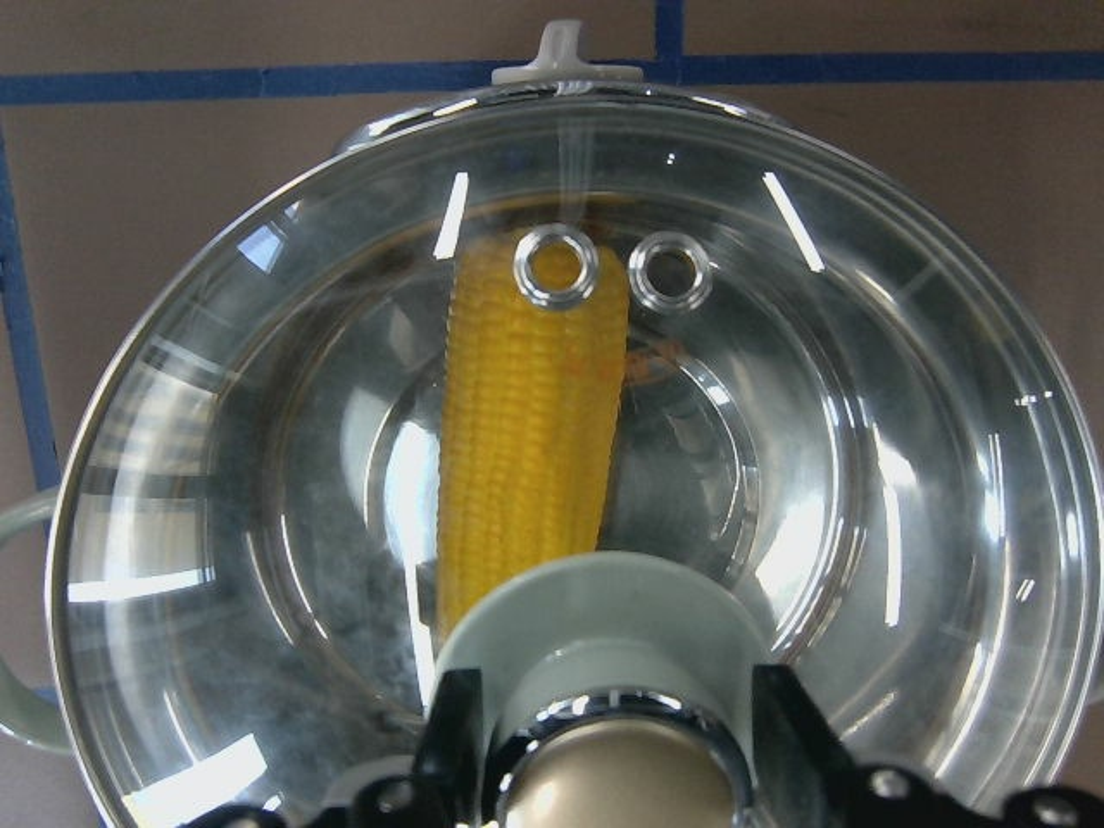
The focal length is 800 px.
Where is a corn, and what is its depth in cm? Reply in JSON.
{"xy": [535, 371], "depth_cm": 21.0}
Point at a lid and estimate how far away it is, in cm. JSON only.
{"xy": [699, 345], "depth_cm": 26.1}
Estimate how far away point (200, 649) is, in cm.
20.3
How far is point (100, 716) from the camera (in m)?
0.182
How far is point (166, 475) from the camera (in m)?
0.182
